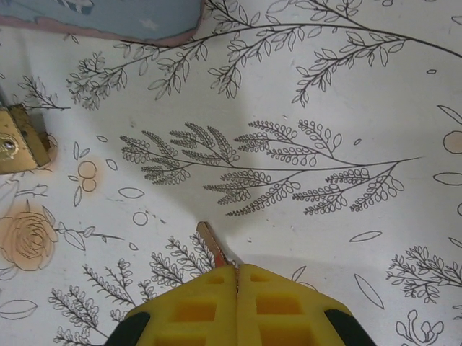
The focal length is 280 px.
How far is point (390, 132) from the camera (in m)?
0.097
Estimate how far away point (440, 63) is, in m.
0.095
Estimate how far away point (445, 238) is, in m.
0.092
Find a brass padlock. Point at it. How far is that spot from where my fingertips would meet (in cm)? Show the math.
Where the fingertips would meet: pixel (236, 279), depth ≈ 9.3 cm
Brass padlock: pixel (23, 149), depth ≈ 11.0 cm
Forward = object depth - fingertip depth = 11.0 - 9.3 = 1.7 cm
Right of the fingertips ≈ -8.4 cm
Down from the fingertips ≈ -4.5 cm
Distance = √(forward² + right² + down²) = √(1.7² + (-8.4)² + (-4.5)²) = 9.7 cm
